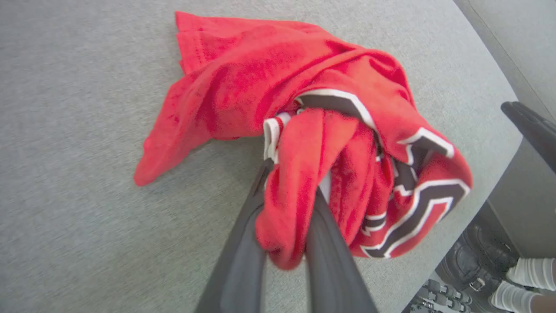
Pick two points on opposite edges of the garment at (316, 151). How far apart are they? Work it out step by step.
Real span ≈ 19.9 cm
Edge pixels: (160, 111), (469, 191)
Span in the image = sqrt((469 - 160)^2 + (191 - 111)^2) = 319 px
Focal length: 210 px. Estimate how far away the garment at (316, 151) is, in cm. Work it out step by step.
Depth = focal length * real span / span in the image = 210 * 19.9 / 319 = 13.1 cm
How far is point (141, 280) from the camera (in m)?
0.139
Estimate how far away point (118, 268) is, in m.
0.136
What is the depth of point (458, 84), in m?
0.323
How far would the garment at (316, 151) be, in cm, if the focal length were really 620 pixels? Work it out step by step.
Depth = focal length * real span / span in the image = 620 * 19.9 / 319 = 38.7 cm
